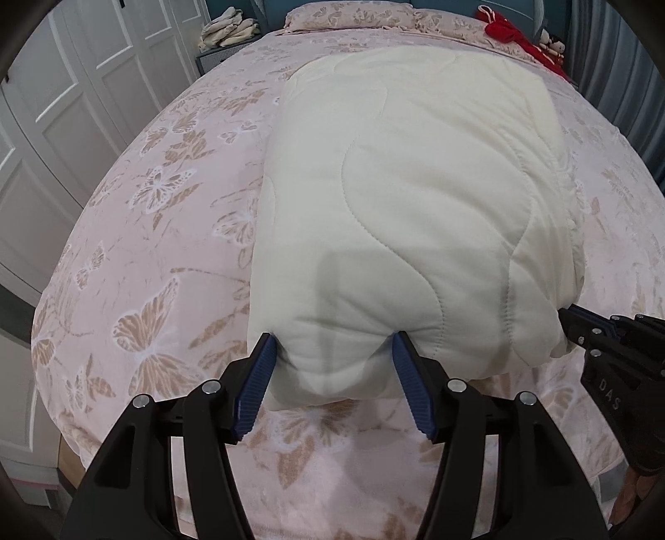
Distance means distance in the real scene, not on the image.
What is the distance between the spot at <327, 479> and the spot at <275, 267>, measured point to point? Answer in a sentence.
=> The straight-line distance between the spot at <327, 479> and the spot at <275, 267> is 5.8 inches.
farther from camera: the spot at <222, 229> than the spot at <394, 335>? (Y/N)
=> Y
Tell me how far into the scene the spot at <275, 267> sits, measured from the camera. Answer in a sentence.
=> The picture puts the spot at <275, 267> at a depth of 4.7 inches.
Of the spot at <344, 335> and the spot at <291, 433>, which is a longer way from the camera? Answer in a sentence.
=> Of the pair the spot at <344, 335> and the spot at <291, 433>, the one farther out is the spot at <291, 433>.
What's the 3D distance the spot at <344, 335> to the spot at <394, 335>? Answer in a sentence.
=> Between the spot at <344, 335> and the spot at <394, 335>, the distance is 0.9 inches.
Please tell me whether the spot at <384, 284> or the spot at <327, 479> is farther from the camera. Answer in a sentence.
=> Between the spot at <384, 284> and the spot at <327, 479>, the object deeper in the scene is the spot at <327, 479>.
